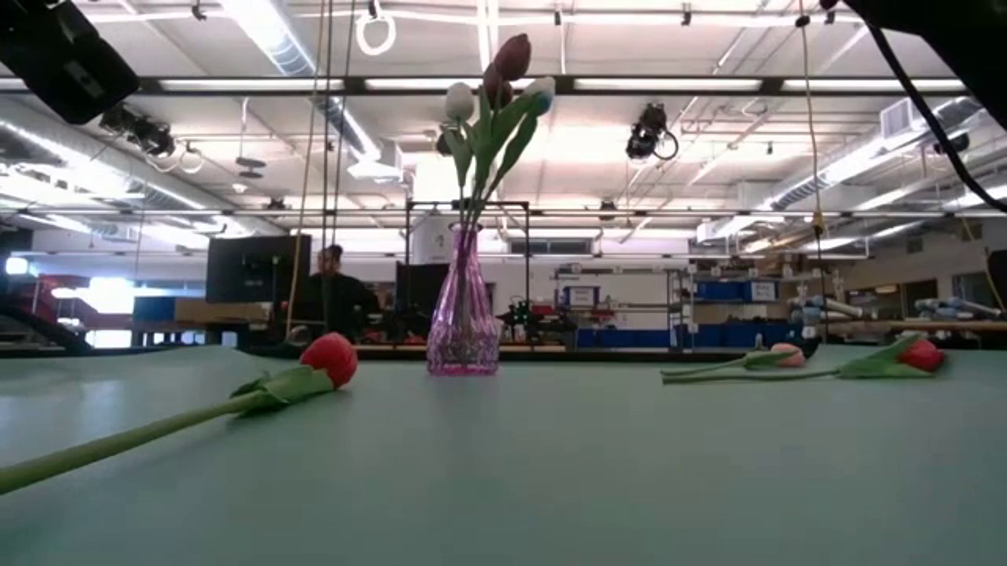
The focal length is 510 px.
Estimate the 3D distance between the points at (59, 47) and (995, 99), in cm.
60.6
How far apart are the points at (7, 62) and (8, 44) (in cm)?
1.8
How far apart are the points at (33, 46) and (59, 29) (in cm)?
1.9
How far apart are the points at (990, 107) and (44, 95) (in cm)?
67.1
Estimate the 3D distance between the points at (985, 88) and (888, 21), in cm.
8.1
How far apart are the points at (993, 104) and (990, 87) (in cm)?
1.4
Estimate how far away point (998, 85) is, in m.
0.346
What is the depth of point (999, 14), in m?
0.321
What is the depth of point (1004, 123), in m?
0.361
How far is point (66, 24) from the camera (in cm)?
34.3
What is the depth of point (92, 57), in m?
0.392
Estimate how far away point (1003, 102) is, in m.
0.352
